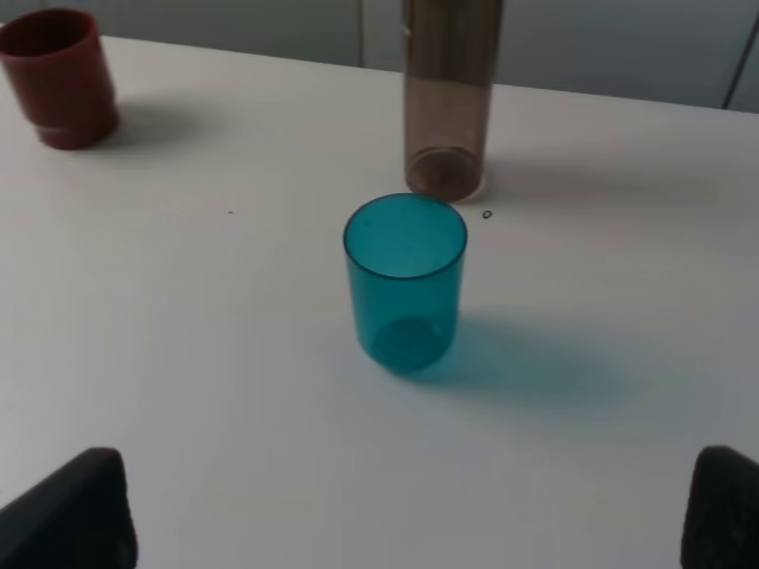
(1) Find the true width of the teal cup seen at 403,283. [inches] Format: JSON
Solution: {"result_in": 2.4}
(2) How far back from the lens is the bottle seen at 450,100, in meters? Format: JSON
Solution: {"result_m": 0.511}
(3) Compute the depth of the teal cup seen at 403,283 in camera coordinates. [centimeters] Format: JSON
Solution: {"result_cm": 38.3}
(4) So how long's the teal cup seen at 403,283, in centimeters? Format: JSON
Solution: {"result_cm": 11.1}
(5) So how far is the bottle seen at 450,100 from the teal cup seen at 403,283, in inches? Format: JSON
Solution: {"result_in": 7.3}
